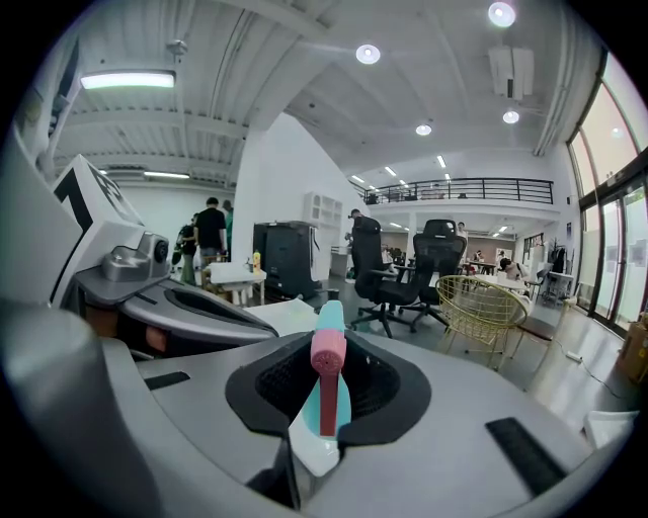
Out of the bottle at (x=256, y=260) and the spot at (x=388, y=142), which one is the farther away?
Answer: spot at (x=388, y=142)
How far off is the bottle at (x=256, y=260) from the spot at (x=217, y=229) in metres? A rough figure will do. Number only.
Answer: 1.4
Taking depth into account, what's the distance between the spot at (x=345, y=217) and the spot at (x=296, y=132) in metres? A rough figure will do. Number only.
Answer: 2.3
